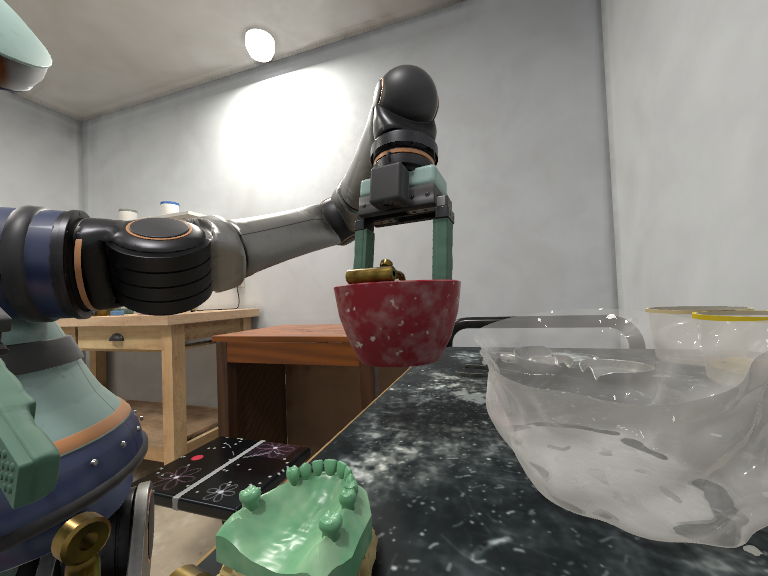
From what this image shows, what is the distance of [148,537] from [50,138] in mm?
3296

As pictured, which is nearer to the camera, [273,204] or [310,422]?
[310,422]

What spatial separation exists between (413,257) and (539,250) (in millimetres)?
623

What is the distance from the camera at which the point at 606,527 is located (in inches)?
6.68

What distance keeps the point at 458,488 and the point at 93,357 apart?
10.340 ft

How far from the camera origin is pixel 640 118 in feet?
3.856

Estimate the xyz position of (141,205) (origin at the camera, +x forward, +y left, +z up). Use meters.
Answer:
(2.432, 1.813, 0.617)

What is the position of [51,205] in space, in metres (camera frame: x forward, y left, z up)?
(2.450, 2.505, 0.622)

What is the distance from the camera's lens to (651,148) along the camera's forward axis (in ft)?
3.635

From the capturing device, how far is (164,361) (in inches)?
61.31

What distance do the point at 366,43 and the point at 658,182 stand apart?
1664 mm

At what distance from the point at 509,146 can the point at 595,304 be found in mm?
864

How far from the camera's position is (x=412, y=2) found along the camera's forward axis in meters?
1.696

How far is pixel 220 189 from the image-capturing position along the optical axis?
7.204ft

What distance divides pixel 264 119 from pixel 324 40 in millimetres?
588

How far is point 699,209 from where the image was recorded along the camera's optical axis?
0.871 meters

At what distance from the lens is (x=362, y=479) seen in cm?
22.3

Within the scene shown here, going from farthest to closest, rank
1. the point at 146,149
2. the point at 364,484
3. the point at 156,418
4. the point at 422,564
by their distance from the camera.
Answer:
the point at 146,149, the point at 156,418, the point at 364,484, the point at 422,564

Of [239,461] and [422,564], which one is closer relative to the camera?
[422,564]

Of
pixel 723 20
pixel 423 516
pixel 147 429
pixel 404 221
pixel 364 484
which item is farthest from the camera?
pixel 147 429

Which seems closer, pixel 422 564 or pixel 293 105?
pixel 422 564

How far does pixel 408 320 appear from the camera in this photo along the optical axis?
256 mm

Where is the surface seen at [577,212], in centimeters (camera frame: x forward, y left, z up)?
(152.2, -90.6, 35.3)
